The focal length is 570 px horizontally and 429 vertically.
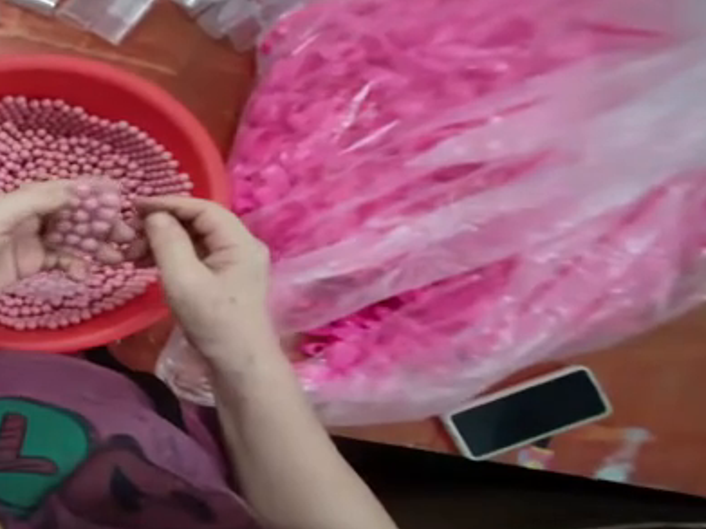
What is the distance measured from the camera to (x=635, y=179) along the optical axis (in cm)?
55.3

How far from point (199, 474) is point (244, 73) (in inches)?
20.99

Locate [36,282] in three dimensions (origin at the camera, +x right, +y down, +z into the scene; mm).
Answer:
(-254, 15, 499)

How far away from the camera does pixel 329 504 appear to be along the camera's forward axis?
0.351 m

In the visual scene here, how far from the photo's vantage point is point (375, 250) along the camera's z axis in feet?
1.805

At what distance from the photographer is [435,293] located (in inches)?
25.46

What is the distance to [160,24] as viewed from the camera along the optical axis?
0.605 m

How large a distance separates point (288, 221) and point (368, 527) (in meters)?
0.336

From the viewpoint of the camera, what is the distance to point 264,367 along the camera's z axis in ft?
1.159

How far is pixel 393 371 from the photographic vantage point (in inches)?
27.47

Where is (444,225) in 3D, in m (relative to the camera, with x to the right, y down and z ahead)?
(0.058, -0.037, 0.550)

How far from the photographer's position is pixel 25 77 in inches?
17.54

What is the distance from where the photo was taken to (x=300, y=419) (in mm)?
359

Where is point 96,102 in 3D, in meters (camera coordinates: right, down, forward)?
(-0.191, -0.194, 0.497)
